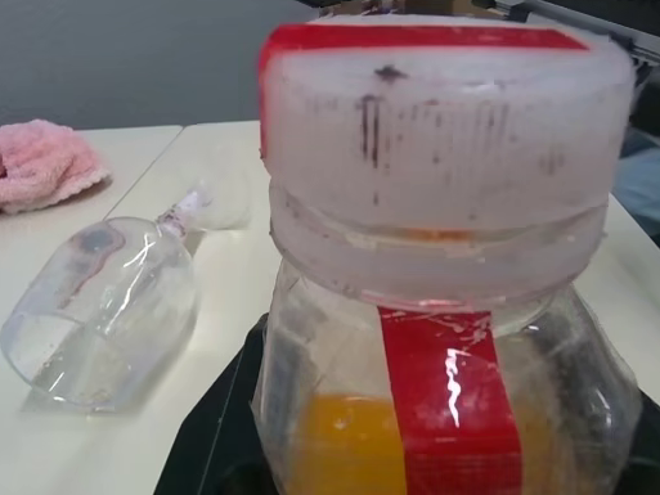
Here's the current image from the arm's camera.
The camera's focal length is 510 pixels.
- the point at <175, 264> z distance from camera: 0.287 meters
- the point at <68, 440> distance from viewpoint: 0.235 meters
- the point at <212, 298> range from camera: 0.317 meters
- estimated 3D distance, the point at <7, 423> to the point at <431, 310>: 0.264 meters
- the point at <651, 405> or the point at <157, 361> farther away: The point at <157, 361>
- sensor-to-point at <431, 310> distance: 0.058 meters
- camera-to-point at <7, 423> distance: 0.248 meters
